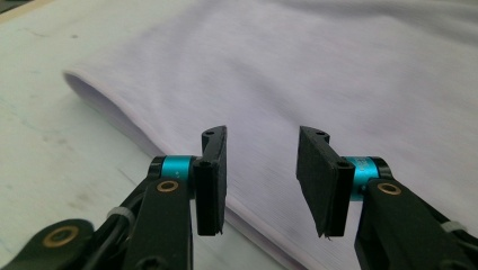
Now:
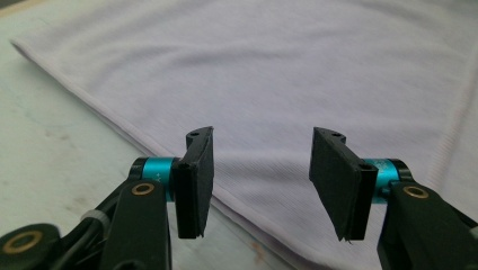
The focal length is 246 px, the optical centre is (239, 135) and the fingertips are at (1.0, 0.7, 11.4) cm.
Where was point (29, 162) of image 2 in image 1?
[30, 166]
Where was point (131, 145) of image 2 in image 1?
[133, 145]
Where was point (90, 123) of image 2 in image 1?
[86, 126]
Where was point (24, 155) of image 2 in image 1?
[24, 160]
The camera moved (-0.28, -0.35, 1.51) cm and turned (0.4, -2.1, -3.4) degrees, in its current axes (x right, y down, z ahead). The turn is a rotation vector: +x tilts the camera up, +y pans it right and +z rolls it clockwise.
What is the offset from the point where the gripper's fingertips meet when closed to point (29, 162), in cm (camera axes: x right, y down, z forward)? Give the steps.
In image 1: (30, 166)
Lens distortion: small
Without the rotation = (30, 166) rotated by (-0.4, 2.1, 3.4) degrees = (43, 155)
Parallax in x = 43 - 29 = 14 px
Pixels from centre = 43 - 239 = -196 px
Depth = (focal length * move right - pixels from centre * move ahead) / parallax = (246 * (-0.28) - (-196) * 1.51) / 14 = (-68.88 - (-295.96)) / 14 = 227.08 / 14 = 16.2 cm
Right of the camera ≈ -14.0 cm
Down from the camera ≈ 1.8 cm
From the fingertips = (right, down, depth) - fingertips = (-14.0, 1.8, 16.2) - (1.0, 0.7, 11.4) = (-15.0, 1.1, 4.8) cm
Would the fingertips close on that exact spot? no
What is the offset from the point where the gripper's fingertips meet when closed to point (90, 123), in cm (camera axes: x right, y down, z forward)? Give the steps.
In image 1: (86, 126)
Lens distortion: small
Without the rotation = (86, 126) rotated by (-0.4, 2.1, 3.4) degrees = (99, 119)
Parallax in x = 99 - 90 = 9 px, too small to triangulate
Estimated depth ≈ 17.7 cm
Right of the camera = (x - centre x) * depth / focal length = (90 - 239) * 17.7 / 246 = -10.7 cm
Down from the camera = (y - centre y) * depth / focal length = (123 - 135) * 17.7 / 246 = -0.9 cm
From the fingertips = (right, down, depth) - fingertips = (-10.7, -0.9, 17.7) - (1.0, 0.7, 11.4) = (-11.7, -1.6, 6.3) cm
Would the fingertips close on that exact spot? no
